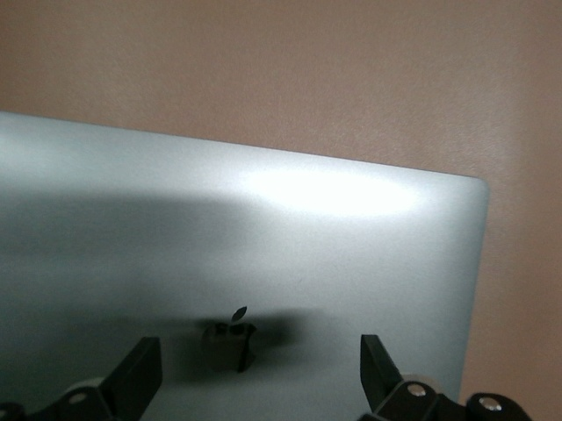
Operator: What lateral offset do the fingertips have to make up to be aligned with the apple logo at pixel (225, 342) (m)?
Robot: left by 0.022 m
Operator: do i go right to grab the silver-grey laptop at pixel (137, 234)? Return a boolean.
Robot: false
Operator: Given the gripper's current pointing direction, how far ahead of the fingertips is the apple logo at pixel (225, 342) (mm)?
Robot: 22 mm
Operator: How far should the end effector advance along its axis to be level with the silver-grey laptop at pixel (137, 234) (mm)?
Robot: 14 mm
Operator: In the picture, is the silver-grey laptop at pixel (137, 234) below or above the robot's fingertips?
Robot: above
